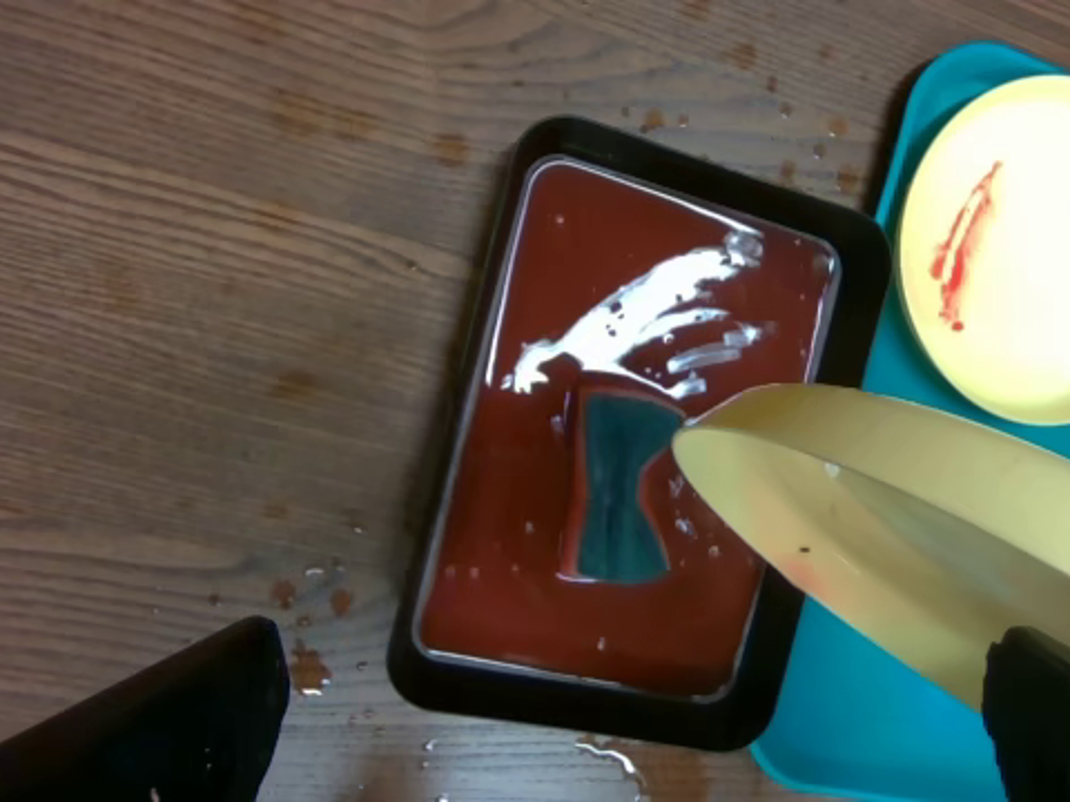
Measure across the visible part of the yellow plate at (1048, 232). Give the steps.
Actual span: about 19.2 cm
Edge pixels: (1048, 76), (1048, 424)
Span in pixels = 424 - 76 = 348 px
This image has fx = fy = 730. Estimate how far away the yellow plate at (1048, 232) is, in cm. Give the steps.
Distance = focal length * actual span / span in pixels = 730 * 19.2 / 348 = 40.3 cm
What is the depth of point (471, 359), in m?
0.348
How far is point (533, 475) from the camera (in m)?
0.359
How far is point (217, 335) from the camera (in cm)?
32.7
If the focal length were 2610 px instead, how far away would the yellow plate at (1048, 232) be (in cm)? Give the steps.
Distance = focal length * actual span / span in pixels = 2610 * 19.2 / 348 = 144.0 cm
